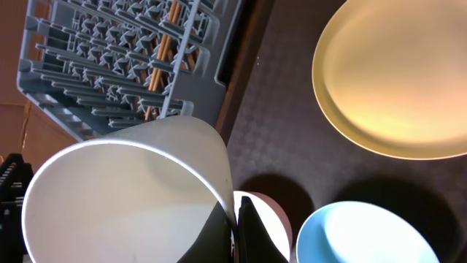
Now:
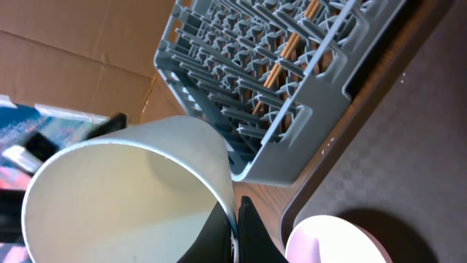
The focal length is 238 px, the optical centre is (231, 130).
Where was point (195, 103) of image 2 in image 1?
[82, 122]
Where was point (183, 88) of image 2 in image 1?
[64, 110]
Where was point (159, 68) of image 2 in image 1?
[26, 92]
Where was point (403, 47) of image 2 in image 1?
[252, 35]
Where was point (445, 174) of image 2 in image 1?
[300, 130]
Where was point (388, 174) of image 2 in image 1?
[266, 142]
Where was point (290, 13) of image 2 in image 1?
[158, 15]
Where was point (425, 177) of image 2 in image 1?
[289, 136]
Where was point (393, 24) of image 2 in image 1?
[241, 17]
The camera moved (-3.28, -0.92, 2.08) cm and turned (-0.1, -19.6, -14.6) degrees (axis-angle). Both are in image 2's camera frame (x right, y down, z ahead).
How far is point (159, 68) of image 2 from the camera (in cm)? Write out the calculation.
Match in image 1: (26, 92)
Lens distortion: small
Corrected for the turn = (26, 92) rotated by (0.1, 19.6, 14.6) degrees = (151, 66)
Parallax in x = 151 - 159 = -8 px, too small to triangulate
Estimated depth ≈ 61.8 cm
